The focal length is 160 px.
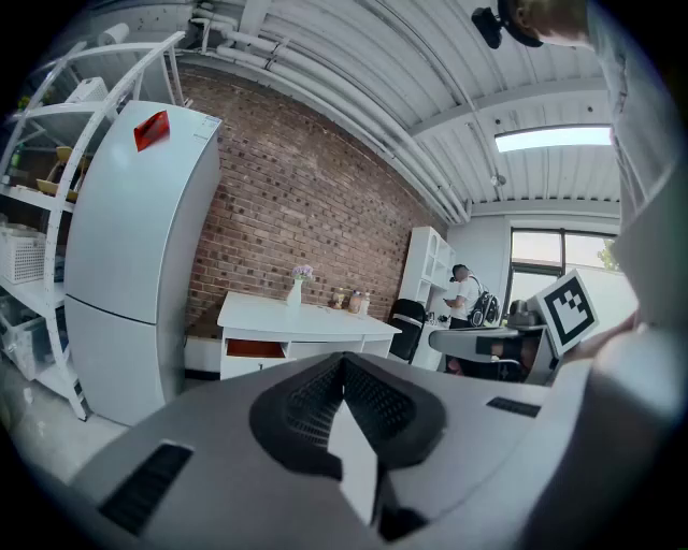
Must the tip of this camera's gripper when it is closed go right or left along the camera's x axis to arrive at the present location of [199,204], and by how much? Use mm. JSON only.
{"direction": "left", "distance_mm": 751}

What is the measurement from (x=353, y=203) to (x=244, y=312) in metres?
1.296

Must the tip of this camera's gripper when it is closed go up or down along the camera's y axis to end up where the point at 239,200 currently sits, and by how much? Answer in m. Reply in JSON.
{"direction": "up", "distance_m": 0.576}

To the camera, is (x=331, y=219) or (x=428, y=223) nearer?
(x=331, y=219)

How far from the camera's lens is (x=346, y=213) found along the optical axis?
1465 millimetres

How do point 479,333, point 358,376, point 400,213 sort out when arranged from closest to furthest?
1. point 358,376
2. point 479,333
3. point 400,213

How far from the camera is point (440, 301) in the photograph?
2.295m

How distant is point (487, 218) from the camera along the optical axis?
2.141 m

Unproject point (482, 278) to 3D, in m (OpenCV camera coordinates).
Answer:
(2.134, 0.070, 2.068)

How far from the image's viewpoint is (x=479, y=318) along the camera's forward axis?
52.18 inches

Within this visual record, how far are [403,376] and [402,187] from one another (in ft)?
7.427

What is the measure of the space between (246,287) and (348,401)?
120.6cm

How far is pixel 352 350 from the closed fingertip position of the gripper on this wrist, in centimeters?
109.6

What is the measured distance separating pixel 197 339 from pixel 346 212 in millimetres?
1603

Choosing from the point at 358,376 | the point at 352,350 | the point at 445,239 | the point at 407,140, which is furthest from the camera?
the point at 445,239

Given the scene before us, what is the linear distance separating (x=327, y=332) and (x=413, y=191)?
7.041 feet

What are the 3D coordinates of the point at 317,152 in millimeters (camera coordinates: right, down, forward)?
(-233, -1087, 1232)

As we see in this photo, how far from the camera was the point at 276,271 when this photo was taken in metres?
1.183

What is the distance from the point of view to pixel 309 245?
1304 mm

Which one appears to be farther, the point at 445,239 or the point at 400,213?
the point at 445,239

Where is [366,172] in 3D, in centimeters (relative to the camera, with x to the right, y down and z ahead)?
(23.2, -107.3, 153.6)

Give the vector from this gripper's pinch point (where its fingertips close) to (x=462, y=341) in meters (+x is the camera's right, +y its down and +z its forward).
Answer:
(0.123, 0.020, 0.038)

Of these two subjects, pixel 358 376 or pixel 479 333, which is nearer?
pixel 358 376

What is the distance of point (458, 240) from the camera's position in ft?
8.082

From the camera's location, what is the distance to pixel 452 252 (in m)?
2.173

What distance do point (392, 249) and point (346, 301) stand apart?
0.832 metres

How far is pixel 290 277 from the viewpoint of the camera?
4.095 feet
